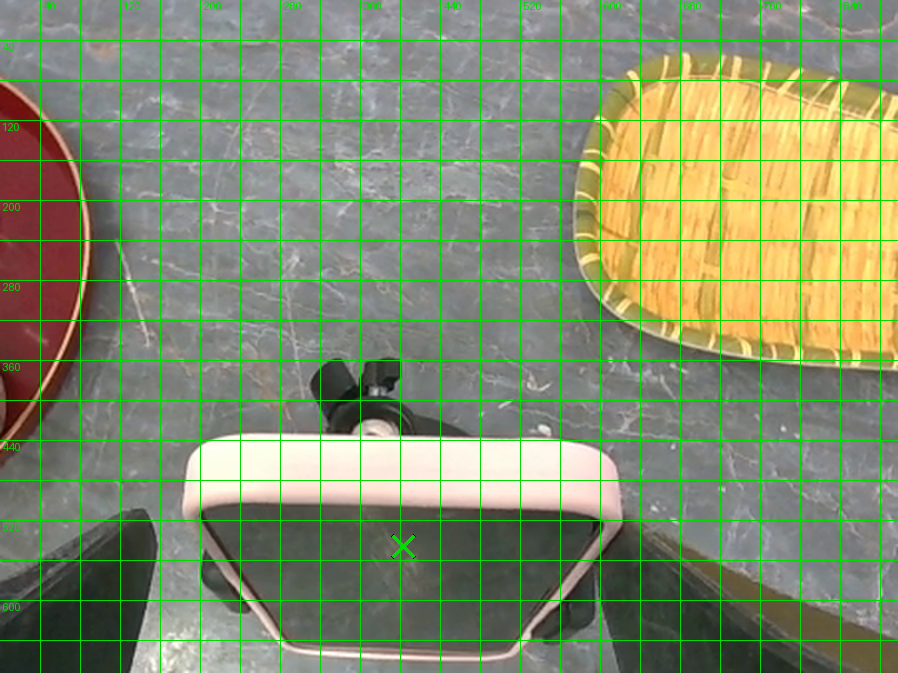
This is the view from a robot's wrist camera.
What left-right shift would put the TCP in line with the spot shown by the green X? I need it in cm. right 0.6
